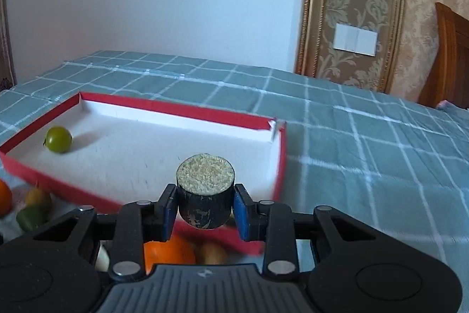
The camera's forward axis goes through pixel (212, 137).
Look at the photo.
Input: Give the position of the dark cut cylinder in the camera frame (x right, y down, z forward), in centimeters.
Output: 0.0, 2.3, 12.0
